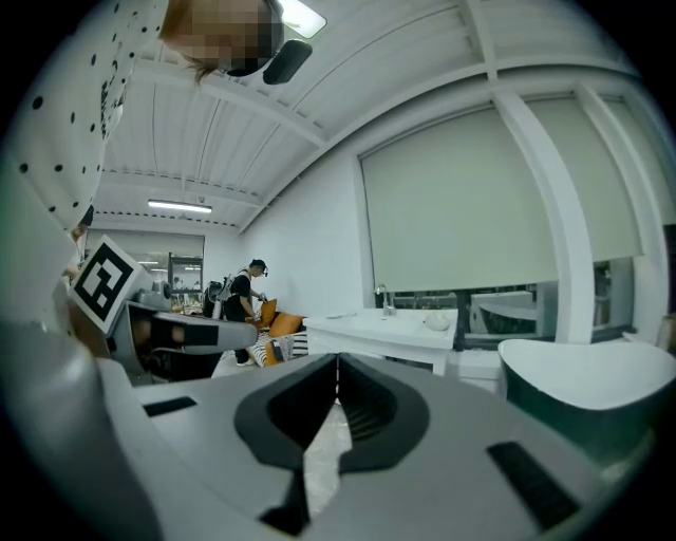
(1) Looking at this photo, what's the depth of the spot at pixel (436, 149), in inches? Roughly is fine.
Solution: 44 in
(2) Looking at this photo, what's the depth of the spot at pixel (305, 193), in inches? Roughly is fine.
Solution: 81 in
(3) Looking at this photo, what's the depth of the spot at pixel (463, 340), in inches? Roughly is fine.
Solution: 42 in
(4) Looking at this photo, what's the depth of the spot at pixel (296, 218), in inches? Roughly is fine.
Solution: 86 in
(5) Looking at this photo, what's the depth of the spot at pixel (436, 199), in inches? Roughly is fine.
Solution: 46 in
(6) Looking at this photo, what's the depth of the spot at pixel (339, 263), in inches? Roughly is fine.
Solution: 64 in
